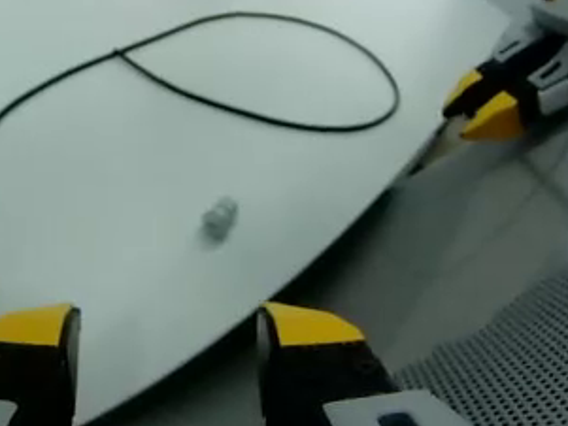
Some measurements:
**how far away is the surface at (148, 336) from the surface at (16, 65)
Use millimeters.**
335 millimeters

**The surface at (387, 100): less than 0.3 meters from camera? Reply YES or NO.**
NO

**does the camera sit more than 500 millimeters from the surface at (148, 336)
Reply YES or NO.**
NO

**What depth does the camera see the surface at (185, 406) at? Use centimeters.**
23.6 centimeters

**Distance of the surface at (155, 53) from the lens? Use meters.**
0.439 meters

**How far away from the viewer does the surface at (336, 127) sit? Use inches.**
18.2 inches

